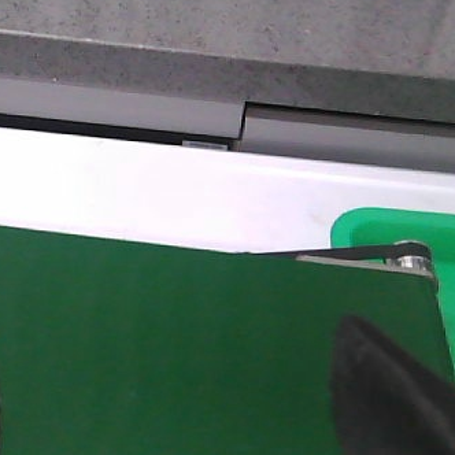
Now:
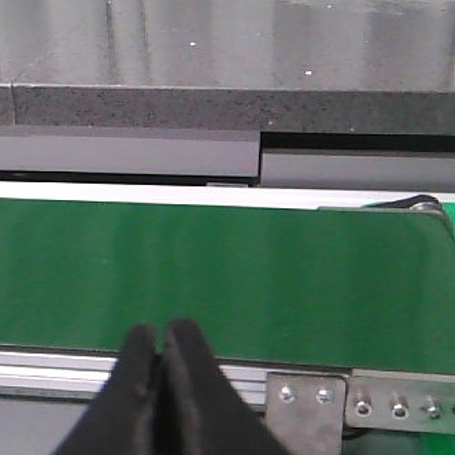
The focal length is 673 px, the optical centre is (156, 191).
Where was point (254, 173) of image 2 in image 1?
[235, 134]
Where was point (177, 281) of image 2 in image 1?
[138, 375]
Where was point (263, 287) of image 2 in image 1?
[230, 389]
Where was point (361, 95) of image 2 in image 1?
[362, 74]
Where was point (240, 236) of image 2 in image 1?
[211, 299]
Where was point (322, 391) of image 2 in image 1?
out of view
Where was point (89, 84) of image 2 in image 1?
[55, 32]
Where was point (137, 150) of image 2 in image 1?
[108, 103]
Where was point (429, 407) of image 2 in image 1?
out of view
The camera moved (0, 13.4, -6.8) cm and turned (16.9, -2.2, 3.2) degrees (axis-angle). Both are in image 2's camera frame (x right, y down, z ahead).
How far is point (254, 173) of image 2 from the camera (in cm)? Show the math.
Same point in image 1: (235, 134)
Lens distortion: small
With the camera's turn undone = (235, 134) rotated by (-16.9, 2.2, -3.2) degrees = (265, 330)
Disparity in y = 330 - 173 = 157 px
Pixels from centre = 330 - 191 = 139 px
Depth = (focal length × move down - pixels from centre × move ahead) / disparity = (673 × 13.4 - 139 × (-6.8)) / 157 = (9018.2 - (-945.2)) / 157 = 9963.4 / 157 = 63.5 cm
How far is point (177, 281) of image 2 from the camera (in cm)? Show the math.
Same point in image 1: (138, 375)
Lens distortion: small
With the camera's turn undone = (138, 375) rotated by (-16.9, 2.2, -3.2) degrees = (181, 615)
Disparity in y = 615 - 281 = 334 px
Pixels from centre = 615 - 191 = 424 px
Depth = (focal length × move down - pixels from centre × move ahead) / disparity = (673 × 13.4 - 424 × (-6.8)) / 334 = (9018.2 - (-2883.2)) / 334 = 11901.4 / 334 = 35.6 cm
